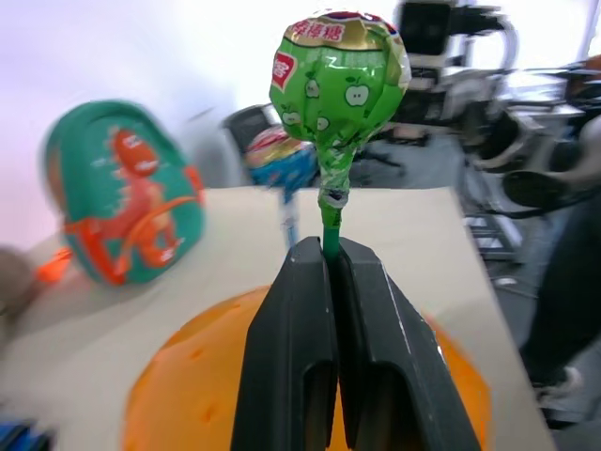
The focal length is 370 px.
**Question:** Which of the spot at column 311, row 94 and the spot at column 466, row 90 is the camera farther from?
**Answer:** spot at column 466, row 90

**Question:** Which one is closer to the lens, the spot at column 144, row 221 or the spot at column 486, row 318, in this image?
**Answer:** spot at column 486, row 318

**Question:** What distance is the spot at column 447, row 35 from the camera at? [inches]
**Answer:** 10.5

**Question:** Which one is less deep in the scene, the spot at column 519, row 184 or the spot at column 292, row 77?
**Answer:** spot at column 292, row 77

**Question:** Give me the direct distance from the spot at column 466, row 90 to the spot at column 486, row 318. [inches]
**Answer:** 9.9

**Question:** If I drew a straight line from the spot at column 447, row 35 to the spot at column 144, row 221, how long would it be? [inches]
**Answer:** 17.1

